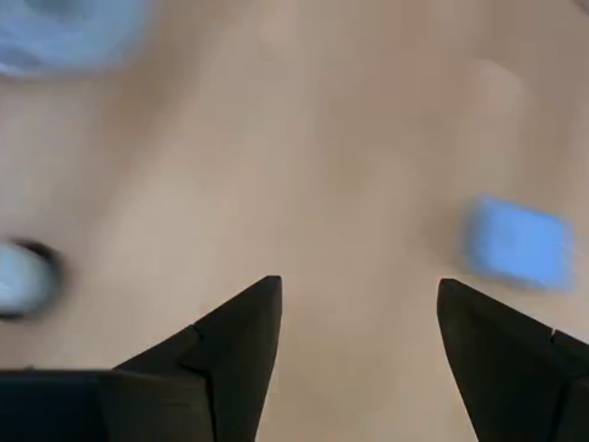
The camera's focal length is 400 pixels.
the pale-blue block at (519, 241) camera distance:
9.1 inches.
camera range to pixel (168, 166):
10.3 inches.
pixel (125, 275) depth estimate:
9.5 inches.
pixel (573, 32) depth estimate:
12.2 inches.
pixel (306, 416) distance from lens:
8.9 inches.
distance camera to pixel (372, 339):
9.4 inches.
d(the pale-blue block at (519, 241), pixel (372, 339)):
4.2 inches.
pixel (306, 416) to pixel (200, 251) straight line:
4.6 inches.
